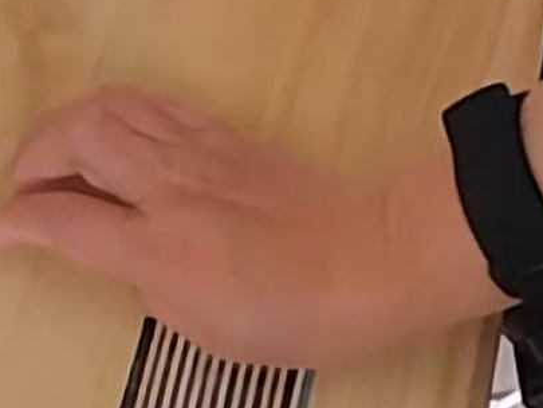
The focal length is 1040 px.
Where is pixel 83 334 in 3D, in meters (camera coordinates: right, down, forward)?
(-0.064, 0.045, 0.350)

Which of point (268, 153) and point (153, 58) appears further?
point (153, 58)

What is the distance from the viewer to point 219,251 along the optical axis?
0.324 m

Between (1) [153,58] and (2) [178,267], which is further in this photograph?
(1) [153,58]

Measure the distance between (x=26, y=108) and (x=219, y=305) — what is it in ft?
0.379

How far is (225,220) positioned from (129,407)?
74 millimetres

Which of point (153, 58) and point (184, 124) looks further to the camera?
point (153, 58)

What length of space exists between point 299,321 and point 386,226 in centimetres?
4.1

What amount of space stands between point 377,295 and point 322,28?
126 mm

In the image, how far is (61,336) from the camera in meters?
0.349

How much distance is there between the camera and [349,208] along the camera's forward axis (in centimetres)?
32.9

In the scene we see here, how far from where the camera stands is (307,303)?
32.6cm

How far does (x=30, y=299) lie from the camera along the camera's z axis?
351 millimetres

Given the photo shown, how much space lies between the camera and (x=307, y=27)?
0.403m

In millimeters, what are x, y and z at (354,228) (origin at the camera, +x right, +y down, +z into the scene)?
(25, 8, 324)

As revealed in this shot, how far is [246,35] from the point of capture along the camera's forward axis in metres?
0.402

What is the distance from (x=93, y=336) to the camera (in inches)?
13.77

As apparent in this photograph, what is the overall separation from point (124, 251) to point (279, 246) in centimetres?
4.9

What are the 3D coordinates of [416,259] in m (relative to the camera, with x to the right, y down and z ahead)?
(0.043, 0.017, 0.318)

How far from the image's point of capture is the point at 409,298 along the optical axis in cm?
31.9
